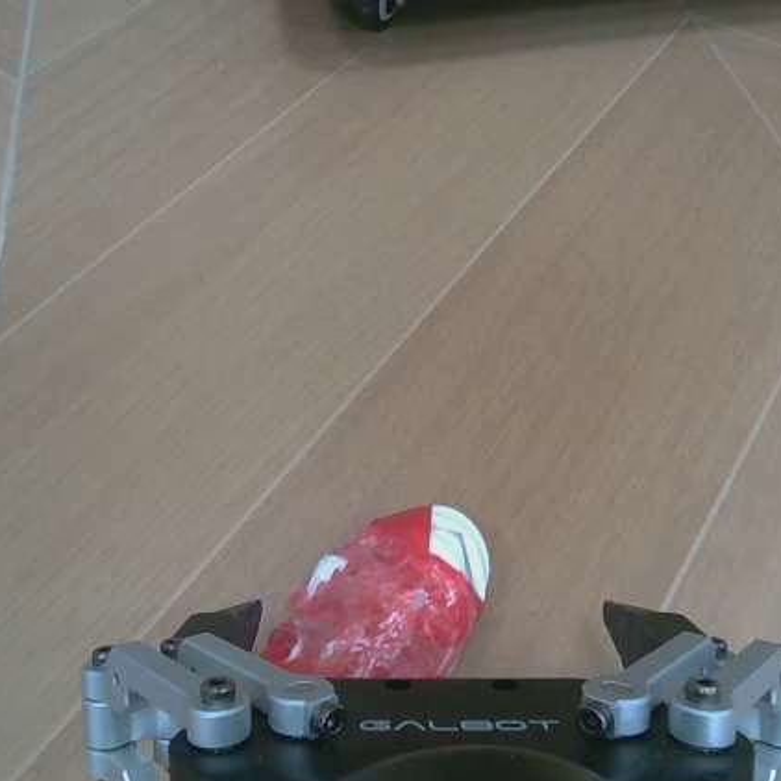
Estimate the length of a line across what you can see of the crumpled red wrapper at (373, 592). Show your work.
True span ~ 6.0 cm
Opposite edges: (295, 592), (487, 592)
Span in pixels = 487 - 295 = 192 px
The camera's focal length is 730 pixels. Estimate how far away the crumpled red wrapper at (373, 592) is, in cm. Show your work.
Depth = focal length * true span / span in pixels = 730 * 6.0 / 192 = 22.8 cm
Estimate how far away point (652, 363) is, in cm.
30.1
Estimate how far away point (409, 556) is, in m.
0.222
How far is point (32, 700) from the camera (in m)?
0.230
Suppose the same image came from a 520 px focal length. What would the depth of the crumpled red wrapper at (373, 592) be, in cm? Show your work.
Depth = focal length * true span / span in pixels = 520 * 6.0 / 192 = 16.2 cm
